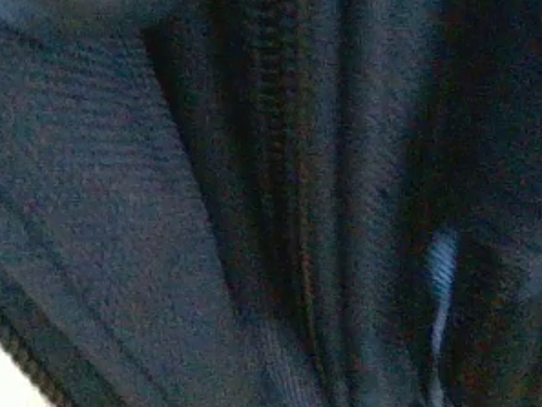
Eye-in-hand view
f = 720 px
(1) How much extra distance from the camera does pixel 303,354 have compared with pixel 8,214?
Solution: approximately 4.3 cm
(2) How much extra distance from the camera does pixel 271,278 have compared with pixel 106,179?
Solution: approximately 2.7 cm
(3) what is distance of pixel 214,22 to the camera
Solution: approximately 8.3 cm
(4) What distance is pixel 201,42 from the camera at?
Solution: approximately 8.3 cm
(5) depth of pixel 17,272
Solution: approximately 6.9 cm
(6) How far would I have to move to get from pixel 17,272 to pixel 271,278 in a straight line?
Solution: approximately 4.2 cm
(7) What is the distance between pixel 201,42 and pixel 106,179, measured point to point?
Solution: approximately 2.1 cm
